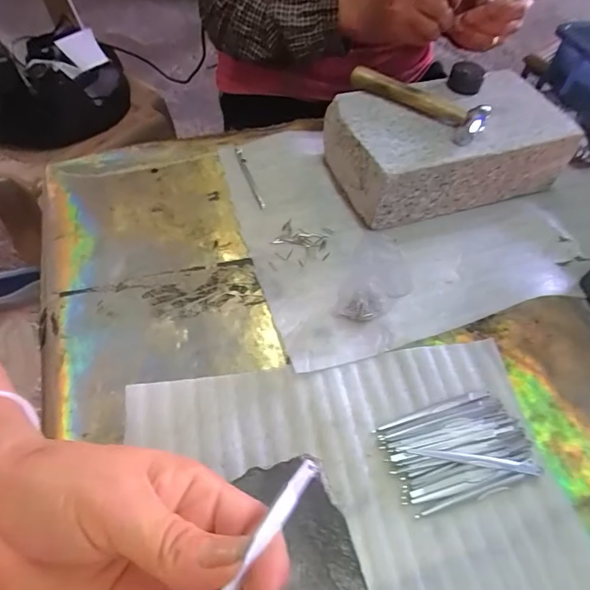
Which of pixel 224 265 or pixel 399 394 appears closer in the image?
pixel 399 394

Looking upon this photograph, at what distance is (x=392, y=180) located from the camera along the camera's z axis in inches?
15.86

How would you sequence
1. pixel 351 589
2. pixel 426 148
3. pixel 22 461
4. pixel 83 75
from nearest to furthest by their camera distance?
pixel 22 461
pixel 351 589
pixel 426 148
pixel 83 75

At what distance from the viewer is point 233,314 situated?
1.286 ft

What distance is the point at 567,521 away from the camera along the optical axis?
1.003 feet

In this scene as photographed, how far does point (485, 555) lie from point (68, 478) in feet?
0.900

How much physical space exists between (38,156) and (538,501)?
0.860 metres

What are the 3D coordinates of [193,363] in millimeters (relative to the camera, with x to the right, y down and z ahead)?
(-87, 59, 361)

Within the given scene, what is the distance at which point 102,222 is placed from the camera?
0.442 m

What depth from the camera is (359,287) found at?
1.308ft

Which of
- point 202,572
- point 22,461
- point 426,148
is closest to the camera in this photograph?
point 202,572

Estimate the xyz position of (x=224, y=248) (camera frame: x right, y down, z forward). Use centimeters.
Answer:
(-7.3, -4.8, 43.5)

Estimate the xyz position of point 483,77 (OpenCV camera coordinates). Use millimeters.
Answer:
(212, -245, 474)

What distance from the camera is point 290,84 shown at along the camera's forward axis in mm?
650

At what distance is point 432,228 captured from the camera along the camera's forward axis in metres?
0.469

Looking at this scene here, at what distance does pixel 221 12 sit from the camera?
575mm

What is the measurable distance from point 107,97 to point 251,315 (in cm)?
63.4

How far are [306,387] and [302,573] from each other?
14.1 centimetres

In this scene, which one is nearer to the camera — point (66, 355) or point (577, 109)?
point (66, 355)

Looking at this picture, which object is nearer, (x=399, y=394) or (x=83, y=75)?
(x=399, y=394)

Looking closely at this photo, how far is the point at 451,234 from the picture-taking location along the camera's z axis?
46.1 centimetres

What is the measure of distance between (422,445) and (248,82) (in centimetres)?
61.3

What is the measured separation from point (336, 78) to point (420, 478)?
1.911 feet
